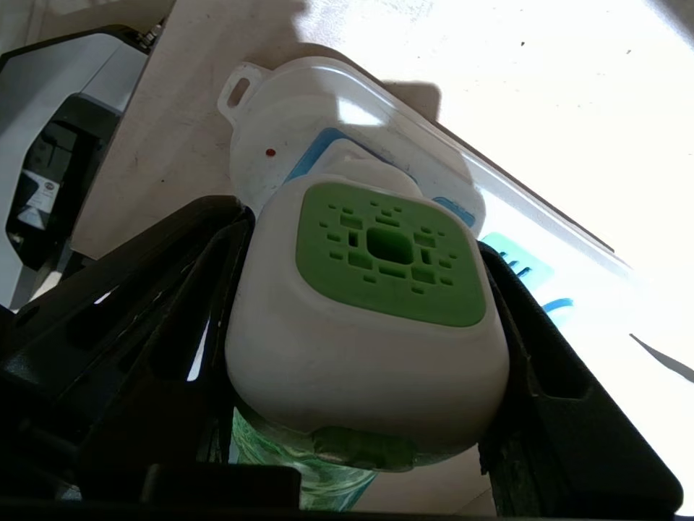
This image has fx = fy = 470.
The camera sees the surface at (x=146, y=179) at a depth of 17 cm.
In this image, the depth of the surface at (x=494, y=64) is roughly 16 cm.
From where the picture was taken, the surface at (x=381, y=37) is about 15 cm away.
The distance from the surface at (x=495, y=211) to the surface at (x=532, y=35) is 6 cm.
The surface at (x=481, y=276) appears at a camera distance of 9 cm.
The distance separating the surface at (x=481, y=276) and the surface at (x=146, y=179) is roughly 13 cm.
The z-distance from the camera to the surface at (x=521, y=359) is 8 cm.
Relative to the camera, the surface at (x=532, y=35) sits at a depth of 16 cm.
